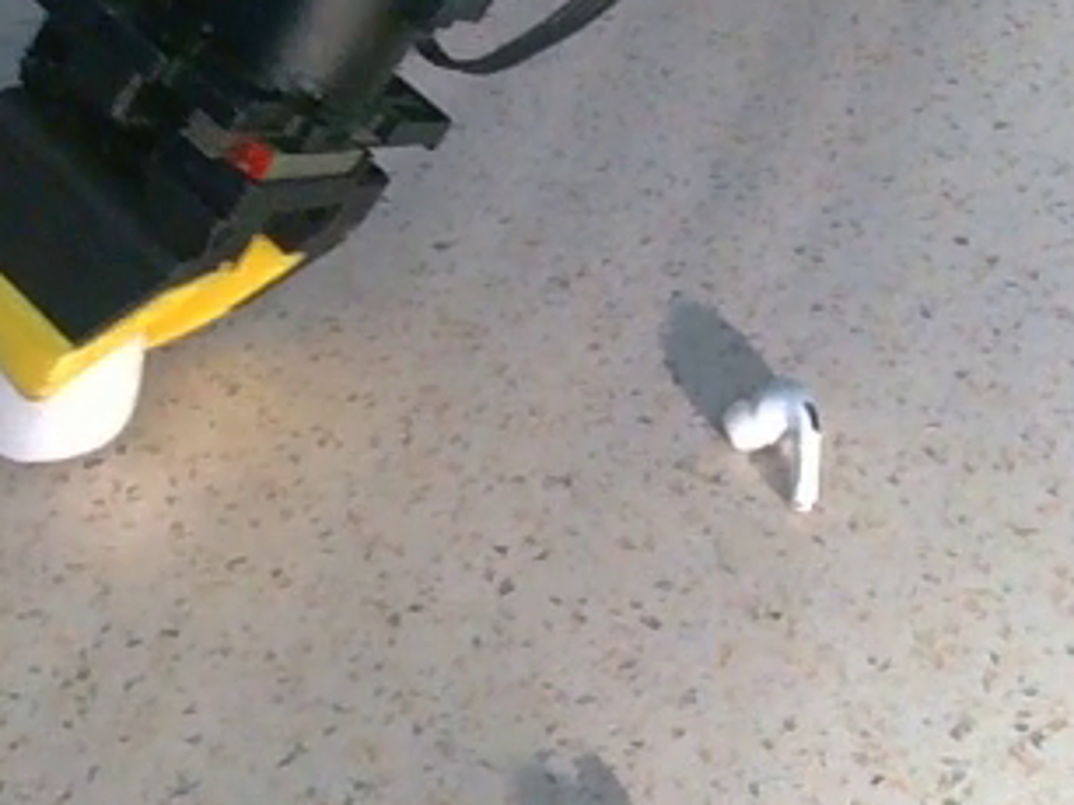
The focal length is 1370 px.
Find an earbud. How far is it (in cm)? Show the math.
Location: (781, 411)
Edge pixels: (751, 399), (821, 472)
Span in pixels = sqrt((821 - 751)^2 + (472 - 399)^2) = 101 px
True span: about 2.3 cm
Depth = focal length * true span / span in pixels = 1370 * 2.3 / 101 = 31.2 cm
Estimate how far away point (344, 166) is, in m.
0.306
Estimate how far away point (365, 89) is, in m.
0.294
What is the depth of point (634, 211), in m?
0.394
